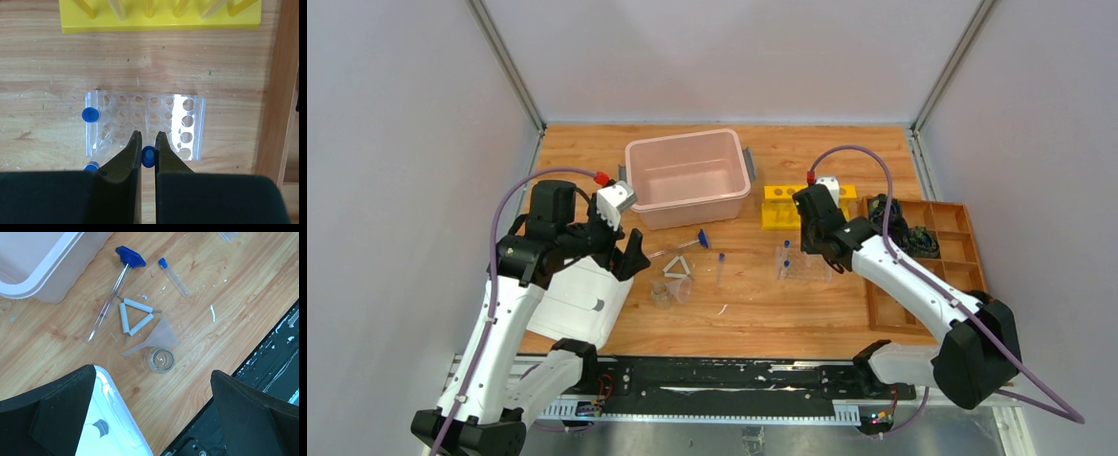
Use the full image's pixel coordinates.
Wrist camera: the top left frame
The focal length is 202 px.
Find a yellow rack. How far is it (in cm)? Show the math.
Position in the image: (160, 21)
Edge pixels: (60, 16), (261, 16)
Size in the image = 261 - 60 = 201 px
Real size ~ 22.8 cm
Depth = focal length * real size / size in the image = 202 * 22.8 / 201 = 22.9 cm
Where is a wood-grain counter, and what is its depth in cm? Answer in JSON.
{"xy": [24, 69], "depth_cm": 24.0}
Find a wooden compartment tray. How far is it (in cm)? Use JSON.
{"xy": [286, 93], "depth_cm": 22.5}
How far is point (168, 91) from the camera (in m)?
0.255
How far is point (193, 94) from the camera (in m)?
0.257
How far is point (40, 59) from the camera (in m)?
0.239
